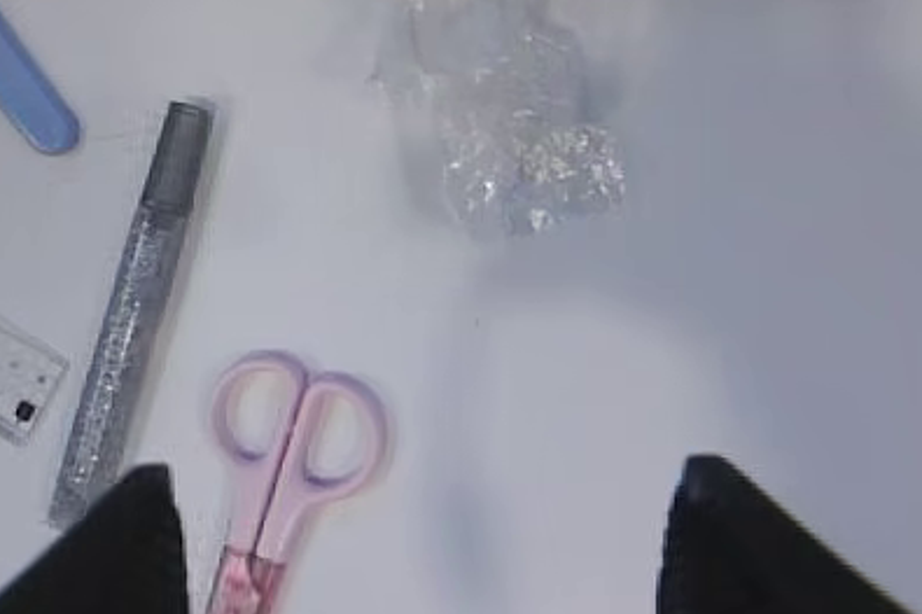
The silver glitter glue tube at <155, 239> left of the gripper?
Yes.
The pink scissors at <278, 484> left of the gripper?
Yes.
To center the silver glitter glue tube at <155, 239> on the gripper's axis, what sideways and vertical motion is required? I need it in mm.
It's 73 mm to the left and 62 mm down.
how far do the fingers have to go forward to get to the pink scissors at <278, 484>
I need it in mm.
Close to 171 mm.
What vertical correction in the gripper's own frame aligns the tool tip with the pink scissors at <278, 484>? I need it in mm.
The TCP, moving up or down in gripper coordinates to center on the pink scissors at <278, 484>, needs to go 122 mm down.
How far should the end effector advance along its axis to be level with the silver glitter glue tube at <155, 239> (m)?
Around 0.210 m to go.
